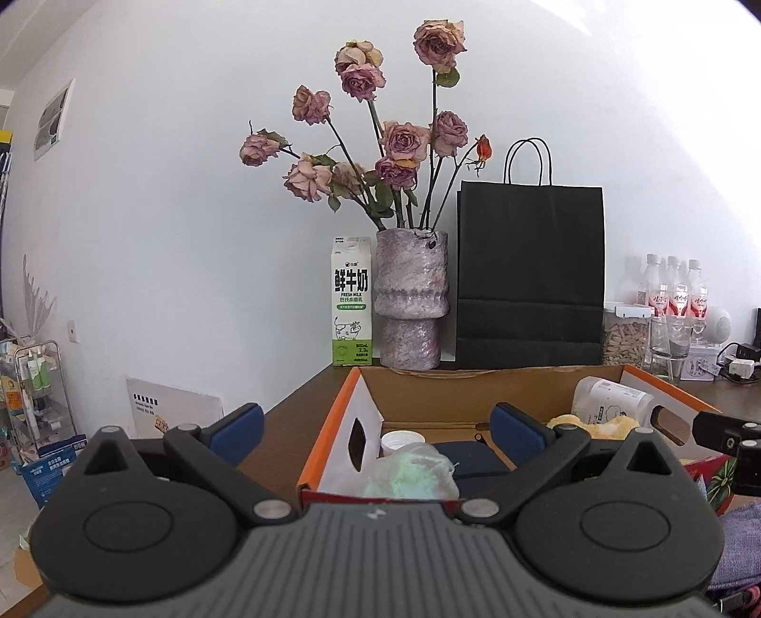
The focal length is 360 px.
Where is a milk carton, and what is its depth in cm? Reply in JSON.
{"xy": [352, 303], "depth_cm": 62.6}
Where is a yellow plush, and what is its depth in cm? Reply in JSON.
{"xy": [614, 430], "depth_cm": 22.4}
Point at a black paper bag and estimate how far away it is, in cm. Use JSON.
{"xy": [532, 245], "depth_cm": 53.7}
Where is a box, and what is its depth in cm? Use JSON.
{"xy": [447, 406], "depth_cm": 37.9}
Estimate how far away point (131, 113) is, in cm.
81.5
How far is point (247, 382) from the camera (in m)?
0.822
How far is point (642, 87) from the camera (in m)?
0.503
